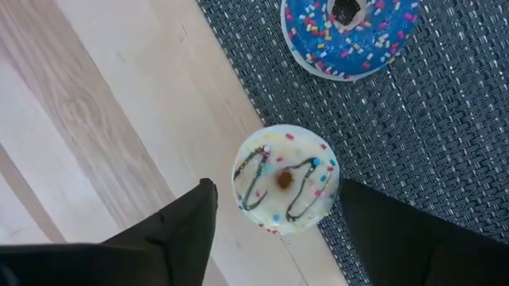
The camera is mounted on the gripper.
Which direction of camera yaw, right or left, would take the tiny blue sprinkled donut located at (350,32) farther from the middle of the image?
left
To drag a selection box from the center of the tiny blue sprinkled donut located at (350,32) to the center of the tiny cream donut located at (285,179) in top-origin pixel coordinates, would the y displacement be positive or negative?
positive
